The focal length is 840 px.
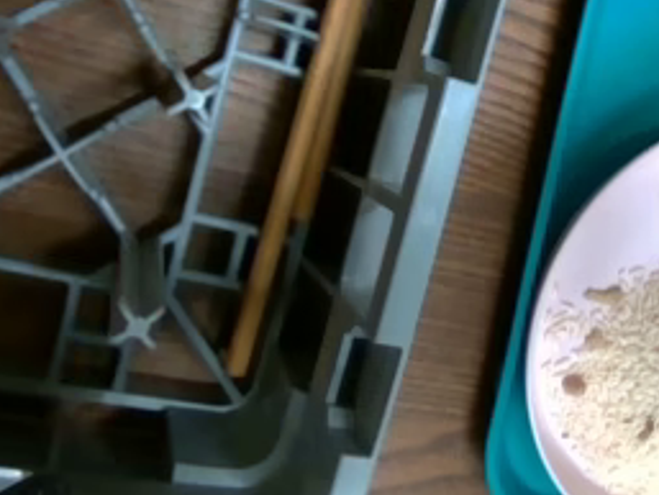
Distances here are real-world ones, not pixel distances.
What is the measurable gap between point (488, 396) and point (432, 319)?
0.042 metres

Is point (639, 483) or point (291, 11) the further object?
point (639, 483)

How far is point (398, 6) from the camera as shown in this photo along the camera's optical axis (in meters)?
0.247

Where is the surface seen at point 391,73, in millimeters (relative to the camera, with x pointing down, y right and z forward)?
(-49, 18, 234)

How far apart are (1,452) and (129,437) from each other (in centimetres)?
4.4

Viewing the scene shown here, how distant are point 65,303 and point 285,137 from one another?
8.5cm

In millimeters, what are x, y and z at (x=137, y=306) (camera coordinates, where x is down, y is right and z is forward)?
(13, -43, 203)

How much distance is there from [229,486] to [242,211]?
0.088m

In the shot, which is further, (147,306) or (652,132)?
(652,132)

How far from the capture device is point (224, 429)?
275 mm

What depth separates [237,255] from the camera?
0.920ft

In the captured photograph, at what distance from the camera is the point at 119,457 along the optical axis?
0.255m

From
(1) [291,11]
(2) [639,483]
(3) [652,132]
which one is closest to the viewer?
(1) [291,11]

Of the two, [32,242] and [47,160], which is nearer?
[47,160]

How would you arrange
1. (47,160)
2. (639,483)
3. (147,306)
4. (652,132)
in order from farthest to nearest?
(639,483), (652,132), (47,160), (147,306)

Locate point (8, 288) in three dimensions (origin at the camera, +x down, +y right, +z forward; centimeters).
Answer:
(1.2, -9.6, 27.8)

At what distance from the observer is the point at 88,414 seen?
28.1 cm

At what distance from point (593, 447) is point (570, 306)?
0.211 ft

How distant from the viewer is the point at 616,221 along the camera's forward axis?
0.317 meters

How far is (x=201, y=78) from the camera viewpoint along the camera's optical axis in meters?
0.270

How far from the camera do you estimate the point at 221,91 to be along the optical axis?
0.871 feet

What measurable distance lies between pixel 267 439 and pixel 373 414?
0.054 m

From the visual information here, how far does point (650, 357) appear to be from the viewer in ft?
1.075
